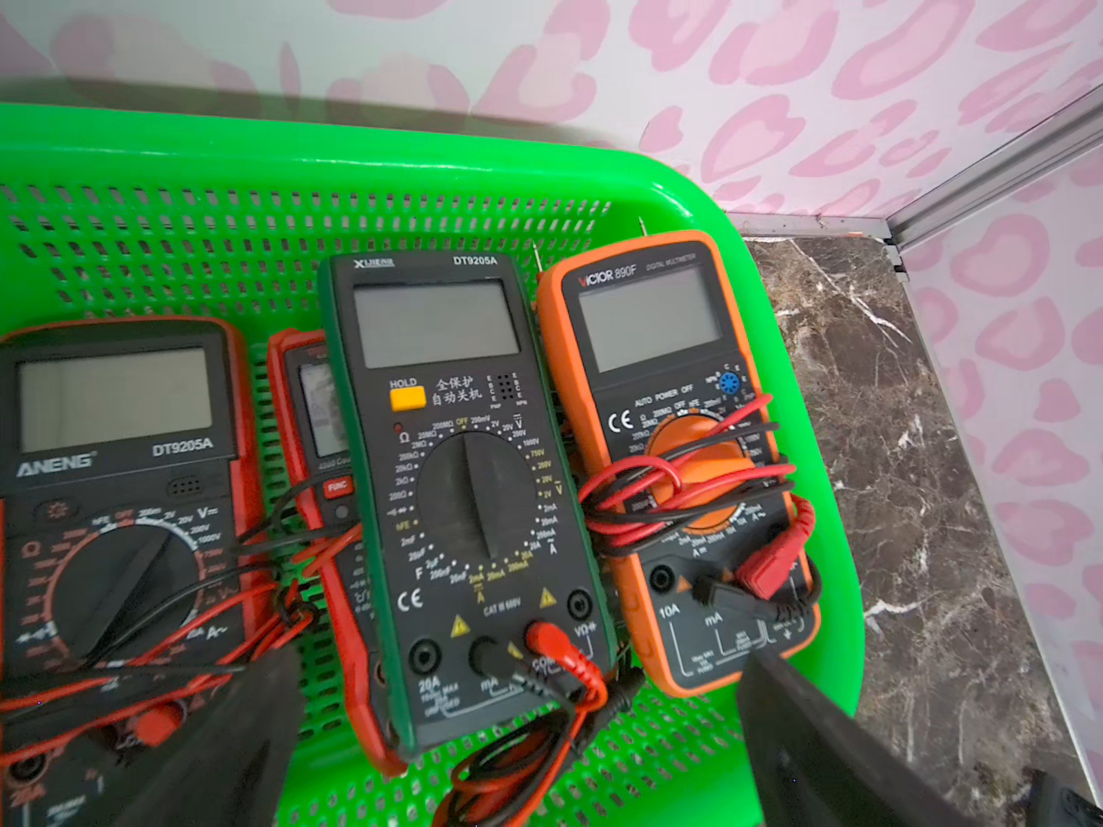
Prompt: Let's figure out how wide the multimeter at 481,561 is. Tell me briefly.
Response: The breadth of the multimeter at 481,561 is about 76 mm.

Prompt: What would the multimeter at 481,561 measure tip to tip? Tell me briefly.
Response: The estimate for the length of the multimeter at 481,561 is 164 mm.

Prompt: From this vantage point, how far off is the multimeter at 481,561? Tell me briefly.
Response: The z-distance from the camera to the multimeter at 481,561 is 159 mm.

